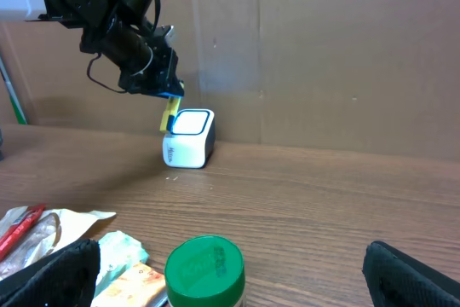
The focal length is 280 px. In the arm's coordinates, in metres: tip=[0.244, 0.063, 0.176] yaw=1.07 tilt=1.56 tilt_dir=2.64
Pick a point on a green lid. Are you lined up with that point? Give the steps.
Green lid: pixel (204, 273)
Going straight down, the gripper lands: below the image
Offset right in the image: about -0.028 m
Offset up in the image: about 0.087 m
Image right, in the arm's axes = (cos(yaw), sin(yaw)) = (cos(1.07), sin(1.07)) = (0.480, 0.877)
Image up, in the arm's axes = (-sin(yaw), cos(yaw)) = (-0.877, 0.480)
Move = offset right * image right + offset up * image up = -0.028 * (0.480, 0.877) + 0.087 * (-0.877, 0.480) = (-0.090, 0.017) m
Goal = tip + move = (0.244, 0.063) + (-0.090, 0.017) = (0.154, 0.080) m
Length of the move = sqrt((-0.090)^2 + 0.017^2) = 0.092 m
Lined up (within 0.02 m)? 0.092 >= 0.02, so no
